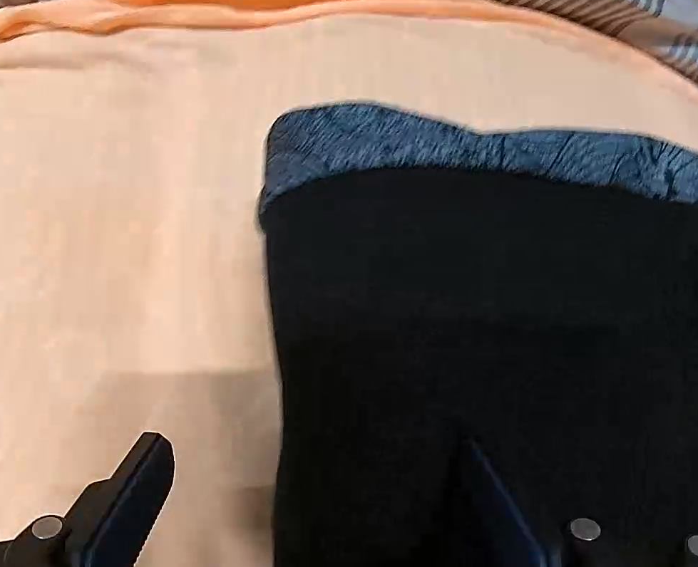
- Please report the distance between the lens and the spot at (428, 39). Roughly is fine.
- Roughly 10 inches.
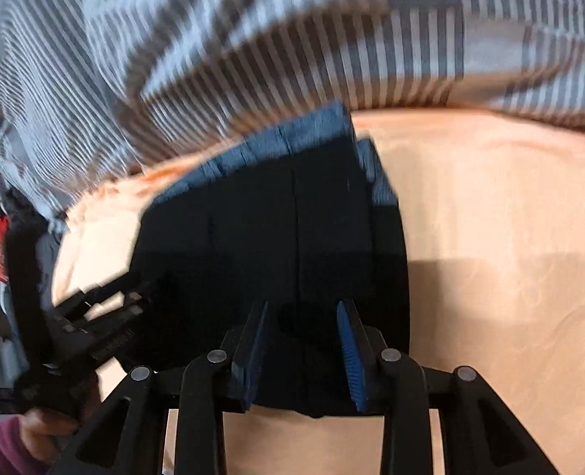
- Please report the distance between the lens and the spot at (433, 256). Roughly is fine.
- Roughly 7 inches.
